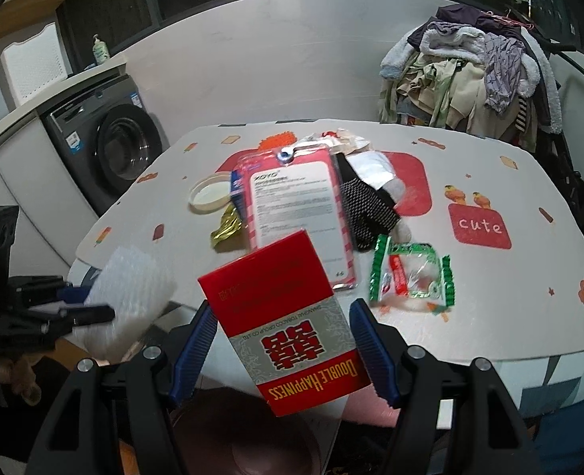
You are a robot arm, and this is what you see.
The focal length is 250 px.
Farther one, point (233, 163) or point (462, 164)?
Point (233, 163).
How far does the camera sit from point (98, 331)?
5.9 inches.
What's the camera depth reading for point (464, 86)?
20.0 inches.
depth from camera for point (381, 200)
9.2 inches.
